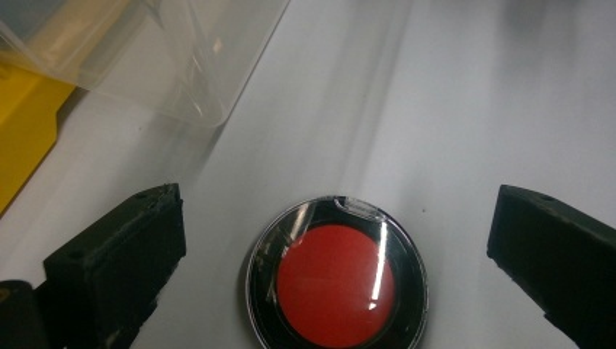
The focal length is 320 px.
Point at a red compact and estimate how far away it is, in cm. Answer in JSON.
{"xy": [336, 290], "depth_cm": 10.9}
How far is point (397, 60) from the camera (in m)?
0.16
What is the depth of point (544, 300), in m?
0.07
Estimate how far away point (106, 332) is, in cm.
5.7
